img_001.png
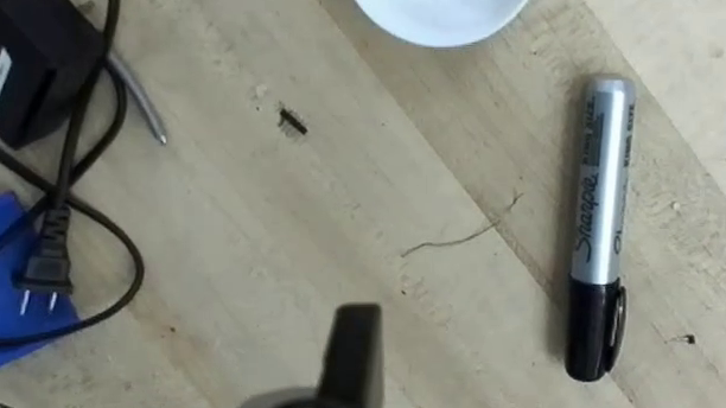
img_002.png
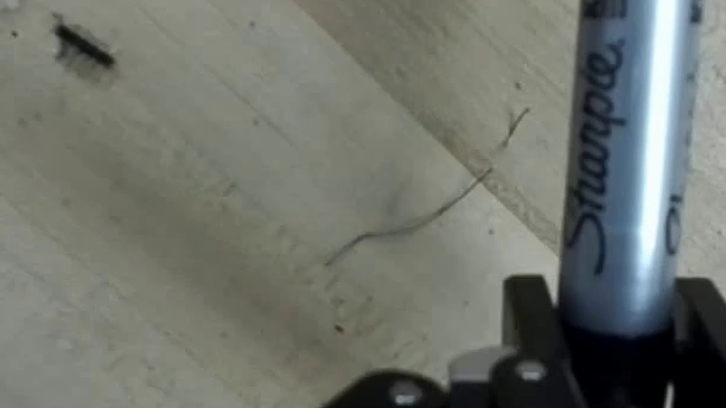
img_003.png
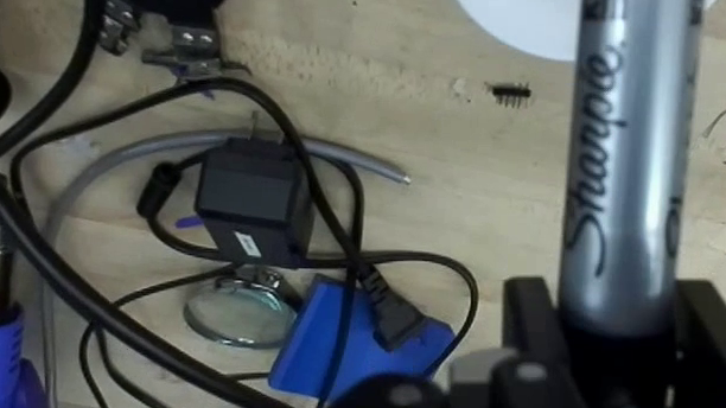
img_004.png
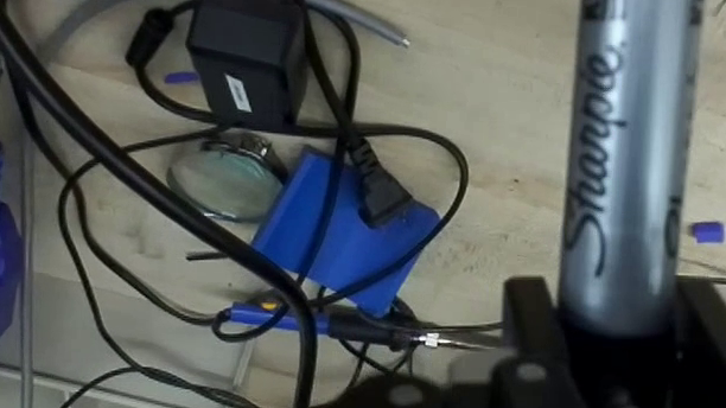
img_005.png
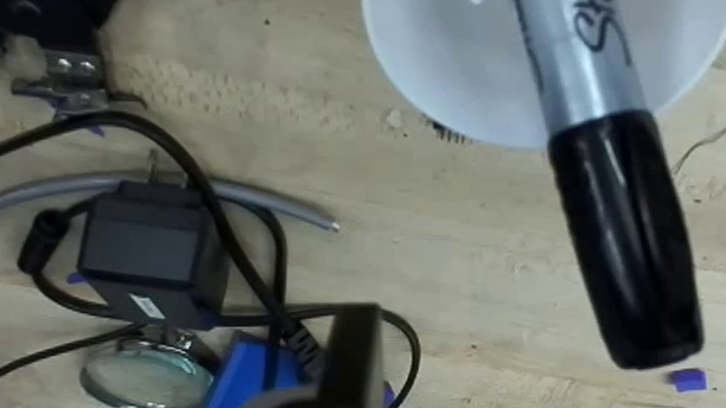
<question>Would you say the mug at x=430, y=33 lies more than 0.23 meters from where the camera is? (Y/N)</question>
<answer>N</answer>
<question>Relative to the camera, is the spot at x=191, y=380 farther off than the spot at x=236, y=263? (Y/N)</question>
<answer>Y</answer>
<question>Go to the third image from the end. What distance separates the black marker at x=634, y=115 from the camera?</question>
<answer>0.140 meters</answer>
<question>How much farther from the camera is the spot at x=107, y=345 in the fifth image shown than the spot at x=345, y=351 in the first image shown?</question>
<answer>0.273 meters</answer>
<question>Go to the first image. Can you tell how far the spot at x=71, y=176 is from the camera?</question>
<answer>0.450 meters</answer>
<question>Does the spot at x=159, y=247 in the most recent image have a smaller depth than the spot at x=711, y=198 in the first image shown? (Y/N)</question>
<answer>Y</answer>
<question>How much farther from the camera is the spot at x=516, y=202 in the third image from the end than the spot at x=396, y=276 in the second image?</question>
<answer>0.154 meters</answer>
